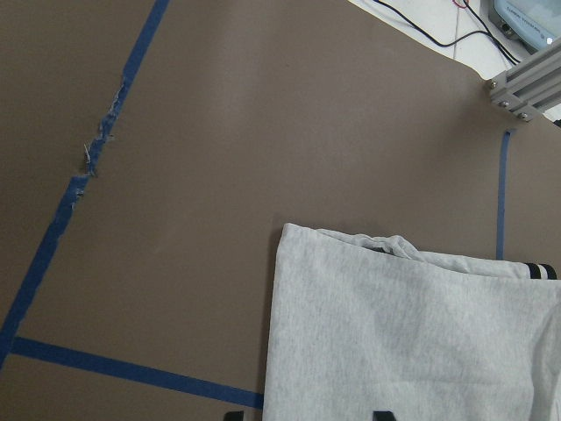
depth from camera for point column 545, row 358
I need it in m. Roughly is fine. Maybe 0.41 meters.
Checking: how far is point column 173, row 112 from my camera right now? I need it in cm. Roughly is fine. Close to 33 centimeters.
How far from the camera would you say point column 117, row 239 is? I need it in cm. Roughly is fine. I'd say 29 centimeters.
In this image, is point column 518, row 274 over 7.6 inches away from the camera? yes
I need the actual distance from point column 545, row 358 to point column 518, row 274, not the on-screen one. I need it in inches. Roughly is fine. Around 3 inches.
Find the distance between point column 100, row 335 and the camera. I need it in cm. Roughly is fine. It's about 27 centimeters away.
